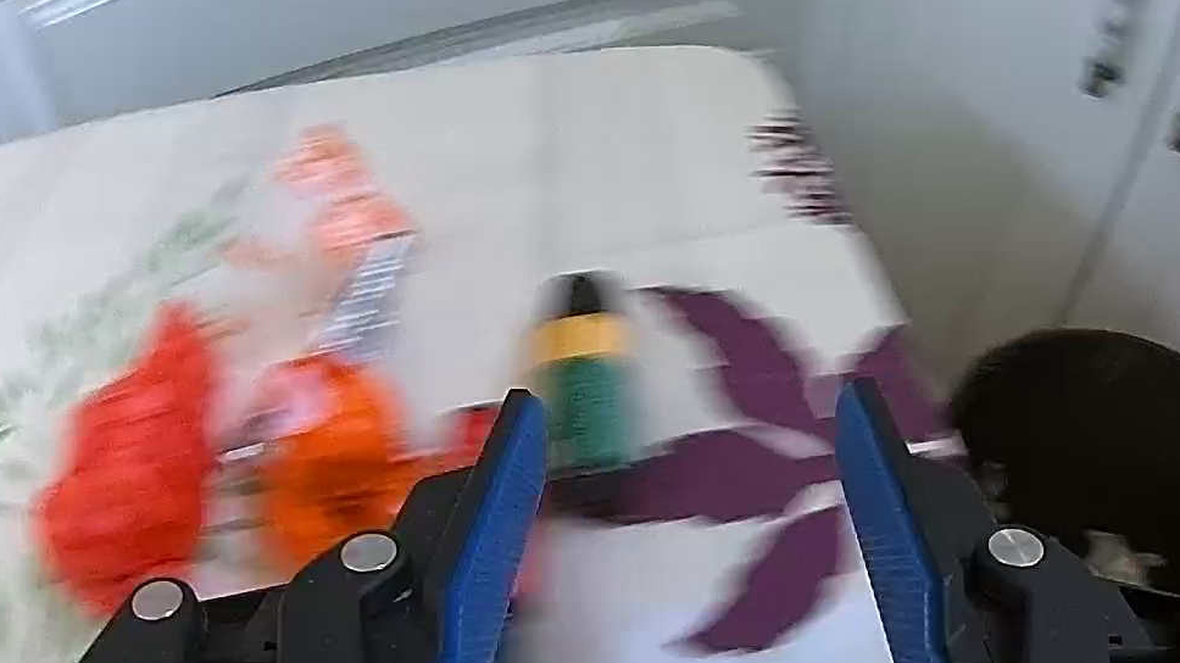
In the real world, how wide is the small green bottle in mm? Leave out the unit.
26
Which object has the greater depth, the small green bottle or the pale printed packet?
pale printed packet
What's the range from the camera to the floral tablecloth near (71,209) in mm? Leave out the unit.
268
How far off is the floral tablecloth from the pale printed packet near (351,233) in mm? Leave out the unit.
194
